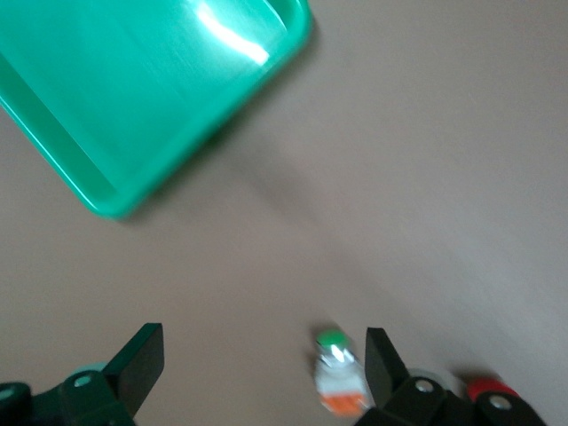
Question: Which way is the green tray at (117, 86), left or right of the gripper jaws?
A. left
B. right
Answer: A.

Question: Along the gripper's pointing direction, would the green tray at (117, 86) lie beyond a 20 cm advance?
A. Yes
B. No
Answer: B.

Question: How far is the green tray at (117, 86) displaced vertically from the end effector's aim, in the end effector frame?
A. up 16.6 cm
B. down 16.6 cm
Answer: A.

